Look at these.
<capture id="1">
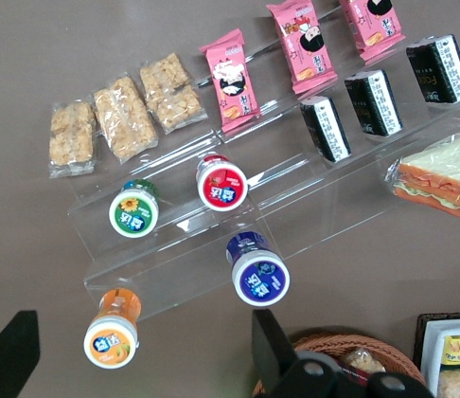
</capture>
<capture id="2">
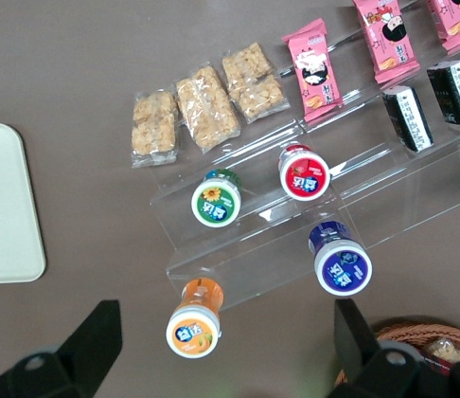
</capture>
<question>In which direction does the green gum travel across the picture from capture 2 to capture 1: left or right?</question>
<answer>left</answer>
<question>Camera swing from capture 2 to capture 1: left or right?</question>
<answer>right</answer>
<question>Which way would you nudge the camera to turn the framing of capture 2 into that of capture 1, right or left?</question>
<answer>right</answer>
